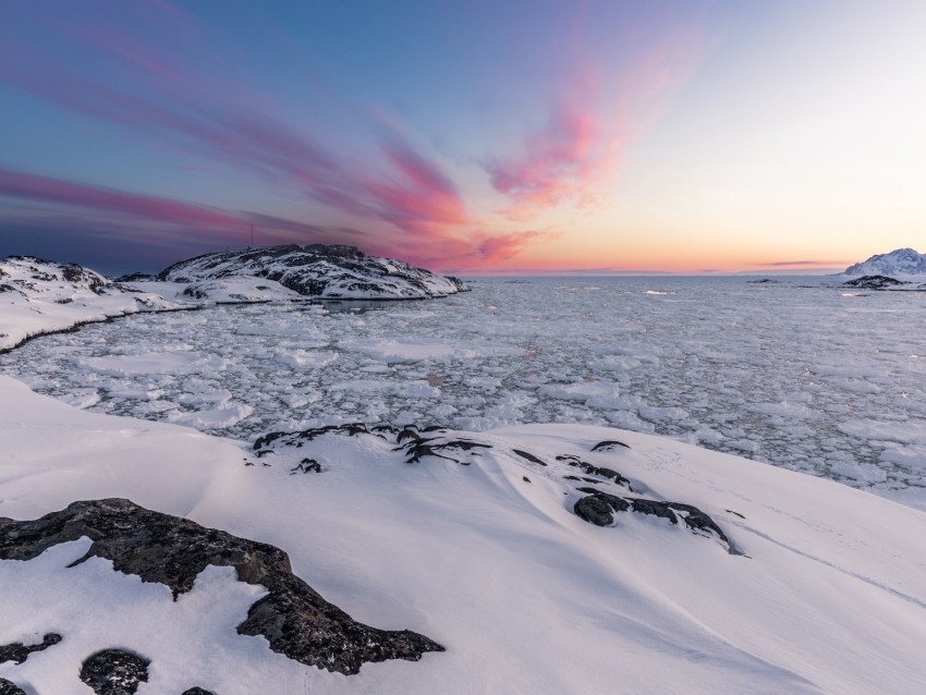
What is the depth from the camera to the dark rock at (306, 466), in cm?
496.1
